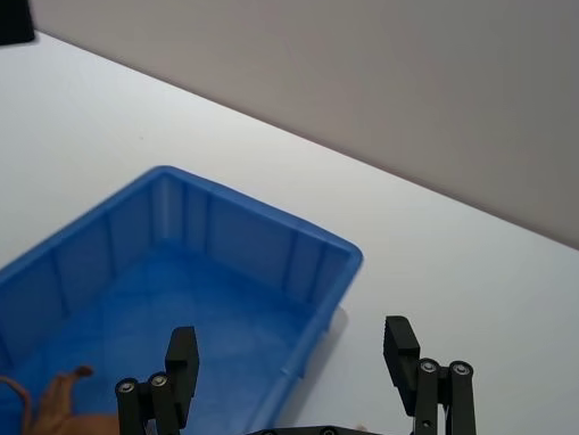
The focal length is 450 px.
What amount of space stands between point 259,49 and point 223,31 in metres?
0.06

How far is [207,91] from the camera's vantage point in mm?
623

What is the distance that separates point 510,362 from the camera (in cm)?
35.7

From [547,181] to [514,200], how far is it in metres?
0.04

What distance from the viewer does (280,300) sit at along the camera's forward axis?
35.9 cm

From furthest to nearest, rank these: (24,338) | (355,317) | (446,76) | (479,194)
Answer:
(479,194)
(446,76)
(355,317)
(24,338)

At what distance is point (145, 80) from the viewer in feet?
2.08

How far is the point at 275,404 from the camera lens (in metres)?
0.22

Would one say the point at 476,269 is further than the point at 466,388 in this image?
Yes

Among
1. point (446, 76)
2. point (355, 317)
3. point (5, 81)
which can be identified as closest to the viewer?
point (355, 317)

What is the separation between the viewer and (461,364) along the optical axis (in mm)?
153

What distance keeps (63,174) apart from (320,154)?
0.29 meters

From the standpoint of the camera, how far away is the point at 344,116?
0.55m

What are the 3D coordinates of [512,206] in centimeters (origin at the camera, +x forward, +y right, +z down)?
(50.3, 24.8, -1.2)

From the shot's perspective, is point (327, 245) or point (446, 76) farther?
point (446, 76)

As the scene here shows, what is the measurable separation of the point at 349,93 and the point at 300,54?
0.247 ft

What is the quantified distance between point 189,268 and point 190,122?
26.0cm

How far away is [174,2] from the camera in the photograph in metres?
0.58

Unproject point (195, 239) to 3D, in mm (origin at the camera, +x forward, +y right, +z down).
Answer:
(376, -80, 19)

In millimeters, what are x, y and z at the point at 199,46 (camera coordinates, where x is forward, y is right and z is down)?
(593, -120, -228)

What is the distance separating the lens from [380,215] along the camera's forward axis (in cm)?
47.8

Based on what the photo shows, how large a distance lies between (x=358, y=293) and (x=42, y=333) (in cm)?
24.5

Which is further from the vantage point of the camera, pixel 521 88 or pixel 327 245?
pixel 521 88
